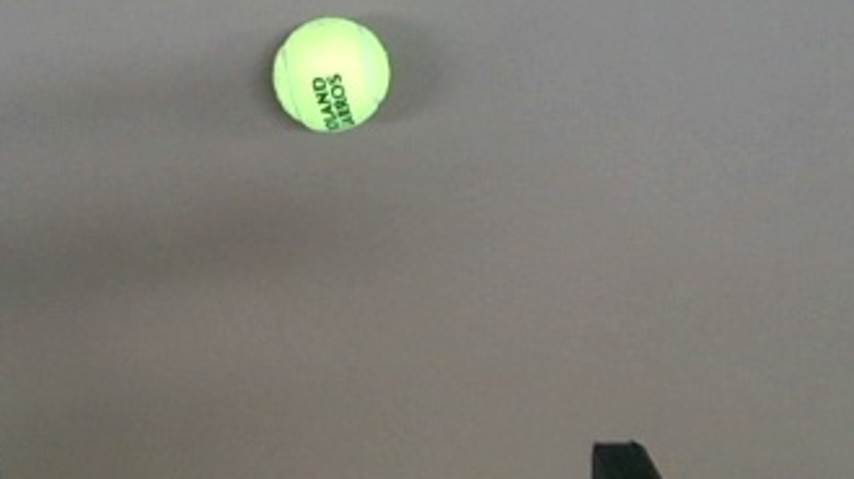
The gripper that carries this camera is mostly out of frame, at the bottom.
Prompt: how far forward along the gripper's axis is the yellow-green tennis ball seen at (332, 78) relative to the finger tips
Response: about 41.6 cm

